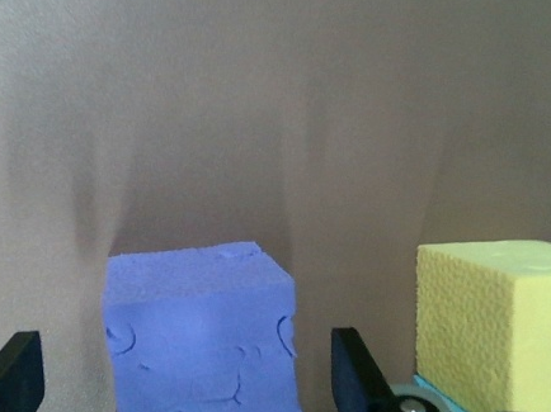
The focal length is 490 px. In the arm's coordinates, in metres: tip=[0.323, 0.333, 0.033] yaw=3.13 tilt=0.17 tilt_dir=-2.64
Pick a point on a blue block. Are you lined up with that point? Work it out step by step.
Blue block: at (198, 326)
Going straight down, the gripper lands at: (187, 336)
Error right in the picture ≈ 0.001 m
Error up in the picture ≈ 0.013 m
Picture right, in the arm's axes = (cos(yaw), sin(yaw)) = (cos(3.13), sin(3.13)) = (-1.000, 0.012)
Picture up, in the arm's axes = (-sin(yaw), cos(yaw)) = (-0.012, -1.000)
Move = error right * picture right + error up * picture up = 0.001 * (-1.000, 0.012) + 0.013 * (-0.012, -1.000) = (-0.001, -0.013) m
Goal = tip + move = (0.323, 0.333) + (-0.001, -0.013) = (0.322, 0.320) m
Distance to move = sqrt((-0.001)^2 + (-0.013)^2) = 0.013 m
Lined up (within 0.02 m)? 0.013 < 0.02, so yes
